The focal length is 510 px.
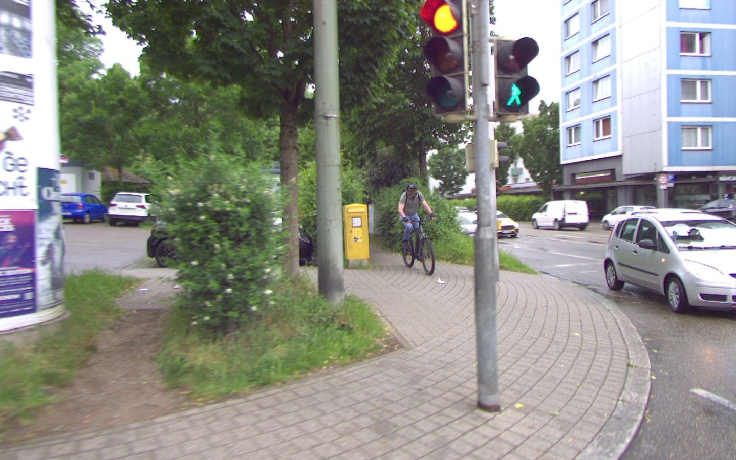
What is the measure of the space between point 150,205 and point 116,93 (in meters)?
27.8

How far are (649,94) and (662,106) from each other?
1.39 m

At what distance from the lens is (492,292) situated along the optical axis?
28.2ft

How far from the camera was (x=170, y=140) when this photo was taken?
27.1 m

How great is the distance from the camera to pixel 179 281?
4.33m

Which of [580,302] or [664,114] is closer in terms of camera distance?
[580,302]

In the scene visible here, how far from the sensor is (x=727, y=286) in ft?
24.4

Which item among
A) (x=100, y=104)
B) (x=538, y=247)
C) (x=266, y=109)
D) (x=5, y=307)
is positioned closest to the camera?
(x=5, y=307)

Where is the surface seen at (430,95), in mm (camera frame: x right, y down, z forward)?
(448, -932, 3631)

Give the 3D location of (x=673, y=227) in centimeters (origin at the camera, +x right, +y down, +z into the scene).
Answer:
(627, -4, 1033)

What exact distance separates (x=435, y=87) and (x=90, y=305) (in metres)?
4.79

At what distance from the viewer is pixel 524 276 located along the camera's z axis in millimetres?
11451

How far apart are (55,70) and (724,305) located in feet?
29.6

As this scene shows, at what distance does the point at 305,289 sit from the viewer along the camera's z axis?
7.09 meters

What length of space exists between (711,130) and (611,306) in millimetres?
28845

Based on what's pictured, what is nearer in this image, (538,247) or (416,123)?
(416,123)

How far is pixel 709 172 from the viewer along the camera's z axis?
3206cm

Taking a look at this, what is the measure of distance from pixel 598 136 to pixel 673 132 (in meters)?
6.71

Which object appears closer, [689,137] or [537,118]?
[689,137]

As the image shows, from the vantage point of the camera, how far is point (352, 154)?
56.5ft

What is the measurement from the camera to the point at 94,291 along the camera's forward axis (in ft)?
22.5

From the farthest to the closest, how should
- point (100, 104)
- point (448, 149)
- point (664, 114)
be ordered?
point (664, 114) > point (100, 104) > point (448, 149)

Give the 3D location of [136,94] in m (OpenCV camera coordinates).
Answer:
(-12.66, -7.16, 27.79)
